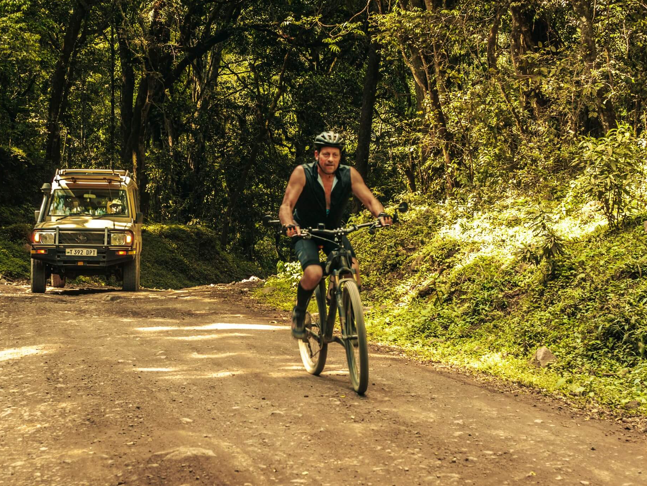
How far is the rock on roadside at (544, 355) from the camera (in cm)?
804.7
